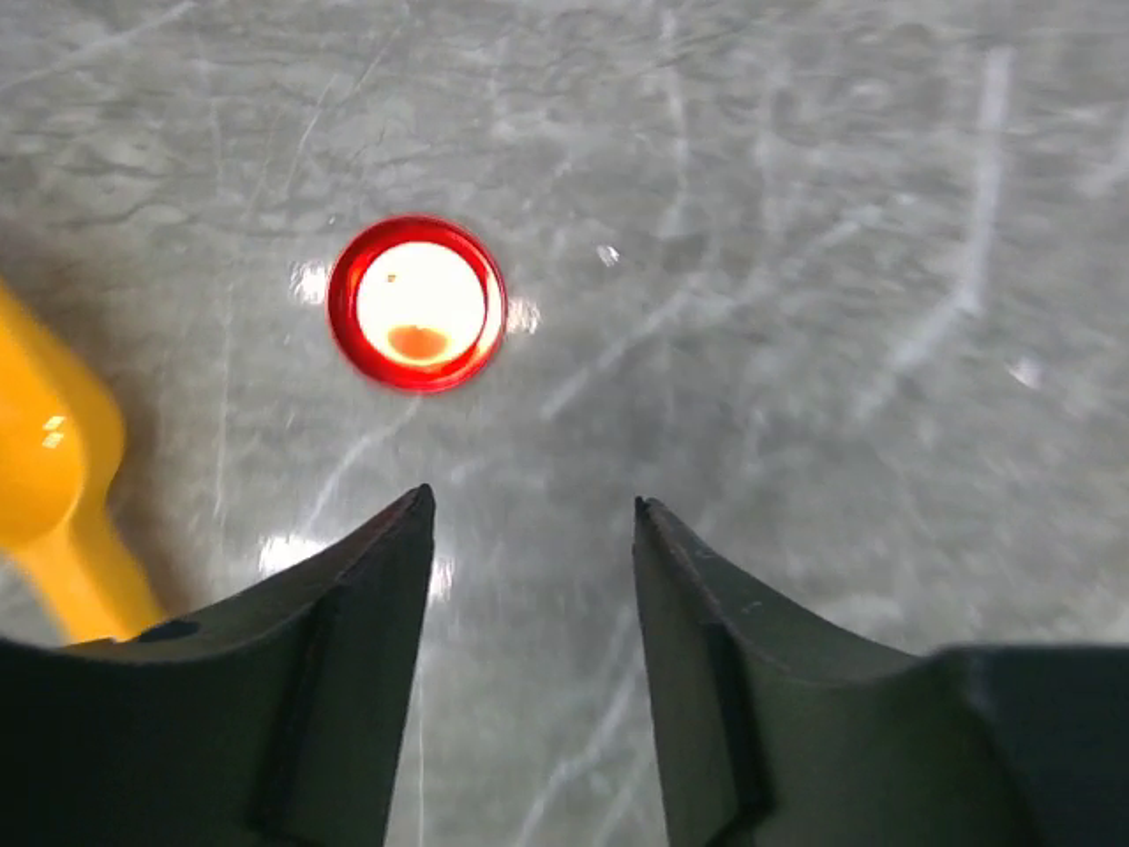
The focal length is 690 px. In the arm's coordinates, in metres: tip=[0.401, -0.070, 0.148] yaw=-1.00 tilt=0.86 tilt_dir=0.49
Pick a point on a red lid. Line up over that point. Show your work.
Red lid: at (417, 292)
Spot straight below the gripper: (521, 465)
Error right in the picture ≈ -0.039 m
Error up in the picture ≈ 0.065 m
Picture right, in the arm's axes = (cos(yaw), sin(yaw)) = (cos(-1.00), sin(-1.00)) = (0.540, -0.841)
Picture up, in the arm's axes = (-sin(yaw), cos(yaw)) = (0.841, 0.540)
Move = error right × picture right + error up × picture up = -0.039 × (0.540, -0.841) + 0.065 × (0.841, 0.540) = (0.034, 0.068) m
New position = tip + move = (0.401, -0.070) + (0.034, 0.068) = (0.435, -0.002) m
Distance to move = √(0.034² + 0.068²) = 0.076 m
Lined up before the move (within 0.02 m)? 0.076 ≥ 0.02, so no
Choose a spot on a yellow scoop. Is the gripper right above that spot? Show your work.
Yellow scoop: at (60, 419)
Spot straight below the gripper: (521, 465)
Error right in the picture ≈ -0.148 m
Error up in the picture ≈ 0.018 m
Picture right, in the arm's axes = (cos(yaw), sin(yaw)) = (cos(-1.00), sin(-1.00)) = (0.540, -0.841)
Picture up, in the arm's axes = (-sin(yaw), cos(yaw)) = (0.841, 0.540)
Move = error right × picture right + error up × picture up = -0.148 × (0.540, -0.841) + 0.018 × (0.841, 0.540) = (-0.065, 0.134) m
New position = tip + move = (0.401, -0.070) + (-0.065, 0.134) = (0.336, 0.064) m
Distance to move = √((-0.065)² + 0.134²) = 0.149 m
Lined up (within 0.02 m)? 0.149 ≥ 0.02, so no
